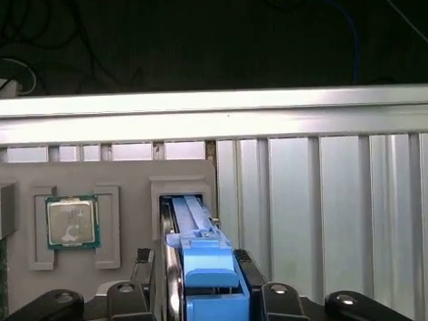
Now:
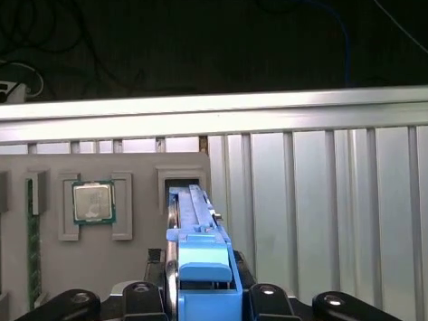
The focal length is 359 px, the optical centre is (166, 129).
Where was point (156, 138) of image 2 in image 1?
[154, 143]
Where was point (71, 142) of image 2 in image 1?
[49, 147]
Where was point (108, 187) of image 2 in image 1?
[90, 204]
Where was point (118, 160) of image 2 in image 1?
[104, 170]
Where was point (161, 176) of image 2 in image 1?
[155, 190]
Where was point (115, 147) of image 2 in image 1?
[103, 154]
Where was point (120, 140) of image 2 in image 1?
[110, 145]
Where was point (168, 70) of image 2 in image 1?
[168, 68]
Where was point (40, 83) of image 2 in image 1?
[32, 80]
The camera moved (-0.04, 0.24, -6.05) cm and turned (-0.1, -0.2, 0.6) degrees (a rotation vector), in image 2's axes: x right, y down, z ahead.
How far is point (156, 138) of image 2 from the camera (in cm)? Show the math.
Same point in image 1: (154, 143)
Lens distortion: small
With the camera's turn undone = (154, 143) rotated by (0.1, 0.2, -0.6) degrees = (155, 142)
Parallax in y = 142 − 138 = 4 px, too small to triangulate
Estimated depth ≈ 33.4 cm
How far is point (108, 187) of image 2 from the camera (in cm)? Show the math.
Same point in image 1: (90, 204)
Lens distortion: small
With the camera's turn undone = (90, 204) rotated by (0.1, 0.2, -0.6) degrees = (92, 204)
Parallax in y = 204 − 187 = 17 px
Pixels from centre = 204 − 129 = 75 px
Depth = (focal length × move down − pixels from centre × move ahead) ÷ parallax = (359 × 0.24 − 75 × (-6.05)) ÷ 17 = (86.16 − (-453.75)) ÷ 17 = 539.91 ÷ 17 = 31.8 cm
